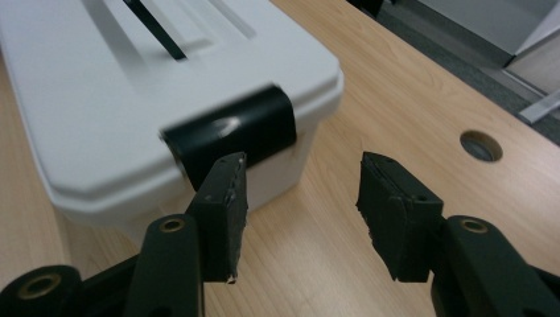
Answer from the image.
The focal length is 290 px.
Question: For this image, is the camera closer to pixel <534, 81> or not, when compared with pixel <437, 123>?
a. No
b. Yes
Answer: a

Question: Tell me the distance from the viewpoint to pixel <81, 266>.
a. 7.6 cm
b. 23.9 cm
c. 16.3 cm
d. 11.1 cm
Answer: b

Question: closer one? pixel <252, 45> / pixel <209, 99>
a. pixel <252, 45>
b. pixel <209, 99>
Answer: b

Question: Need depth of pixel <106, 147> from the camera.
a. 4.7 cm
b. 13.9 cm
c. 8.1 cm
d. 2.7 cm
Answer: b

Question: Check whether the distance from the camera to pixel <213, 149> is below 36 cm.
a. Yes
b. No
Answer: a

